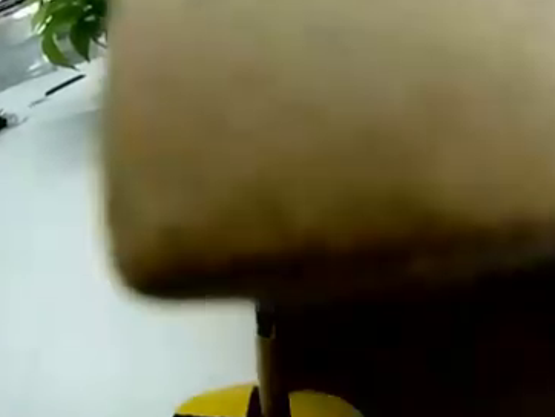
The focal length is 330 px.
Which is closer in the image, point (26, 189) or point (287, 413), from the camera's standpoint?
point (287, 413)

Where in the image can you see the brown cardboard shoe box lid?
[377, 63]

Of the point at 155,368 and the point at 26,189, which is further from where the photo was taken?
the point at 26,189

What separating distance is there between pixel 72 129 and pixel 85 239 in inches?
11.58

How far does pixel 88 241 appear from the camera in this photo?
260mm

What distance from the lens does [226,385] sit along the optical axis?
0.559 ft

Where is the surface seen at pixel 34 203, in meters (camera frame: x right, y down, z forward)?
(-0.287, -0.013, 0.307)

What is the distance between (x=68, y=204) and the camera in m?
0.301

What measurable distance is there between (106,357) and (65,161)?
1.012ft

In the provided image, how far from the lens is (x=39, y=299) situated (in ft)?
0.688

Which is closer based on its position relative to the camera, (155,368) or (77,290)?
(155,368)

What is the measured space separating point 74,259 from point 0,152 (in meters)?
0.404

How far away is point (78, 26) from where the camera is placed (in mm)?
310

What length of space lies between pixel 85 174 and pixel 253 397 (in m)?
0.355

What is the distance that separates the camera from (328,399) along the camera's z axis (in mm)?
86

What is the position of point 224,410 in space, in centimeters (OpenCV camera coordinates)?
(-1.5, 5.8, 8.0)

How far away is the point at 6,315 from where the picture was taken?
195 millimetres

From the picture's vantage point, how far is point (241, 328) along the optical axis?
20.0cm
